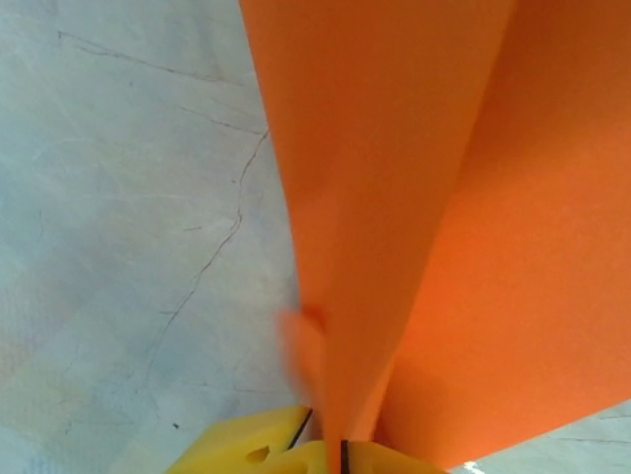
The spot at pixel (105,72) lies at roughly 12.7 centimetres from the camera.
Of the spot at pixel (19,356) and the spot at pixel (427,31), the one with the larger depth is the spot at pixel (19,356).
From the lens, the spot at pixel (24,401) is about 30.6 centimetres away.
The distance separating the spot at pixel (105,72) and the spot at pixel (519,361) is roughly 12.0 centimetres.
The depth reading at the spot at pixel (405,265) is 11.8 centimetres.
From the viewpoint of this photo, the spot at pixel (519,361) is 12.3 centimetres away.
